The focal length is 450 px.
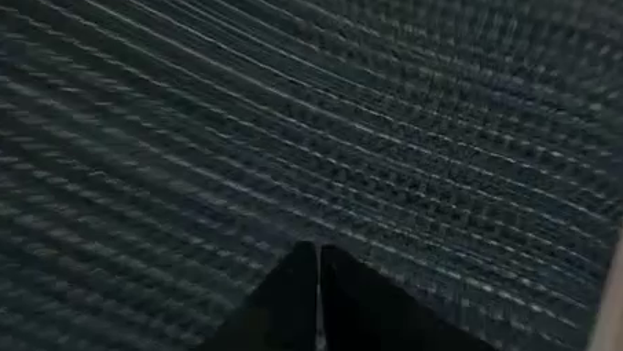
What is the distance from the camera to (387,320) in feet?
0.223

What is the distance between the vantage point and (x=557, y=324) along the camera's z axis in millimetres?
185

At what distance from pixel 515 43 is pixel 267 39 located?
0.346ft

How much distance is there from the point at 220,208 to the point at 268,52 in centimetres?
5.8

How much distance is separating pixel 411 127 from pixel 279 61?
56mm

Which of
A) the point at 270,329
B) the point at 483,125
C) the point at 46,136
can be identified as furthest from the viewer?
the point at 483,125

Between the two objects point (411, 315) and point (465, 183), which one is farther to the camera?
point (465, 183)

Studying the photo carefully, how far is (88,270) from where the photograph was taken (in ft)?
0.438

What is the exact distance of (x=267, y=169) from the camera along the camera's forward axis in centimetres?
15.5

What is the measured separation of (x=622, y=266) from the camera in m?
0.199

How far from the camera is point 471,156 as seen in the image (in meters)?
0.181

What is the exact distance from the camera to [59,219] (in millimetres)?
132

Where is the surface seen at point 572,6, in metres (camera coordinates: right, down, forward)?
(0.113, -0.073, 0.203)

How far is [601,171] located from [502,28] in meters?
0.074

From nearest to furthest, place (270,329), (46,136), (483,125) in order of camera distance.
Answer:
(270,329) < (46,136) < (483,125)

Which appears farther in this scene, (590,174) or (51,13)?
(590,174)

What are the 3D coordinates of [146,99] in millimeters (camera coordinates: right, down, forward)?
(-55, -25, 144)

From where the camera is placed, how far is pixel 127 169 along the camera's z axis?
140 mm

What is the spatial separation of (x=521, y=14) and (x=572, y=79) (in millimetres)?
36

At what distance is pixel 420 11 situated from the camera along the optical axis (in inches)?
7.09

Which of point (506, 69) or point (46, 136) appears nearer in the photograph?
point (46, 136)

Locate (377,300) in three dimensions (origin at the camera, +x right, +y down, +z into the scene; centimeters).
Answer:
(1.1, 2.1, 7.5)

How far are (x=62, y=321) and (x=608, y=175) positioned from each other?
0.721 feet
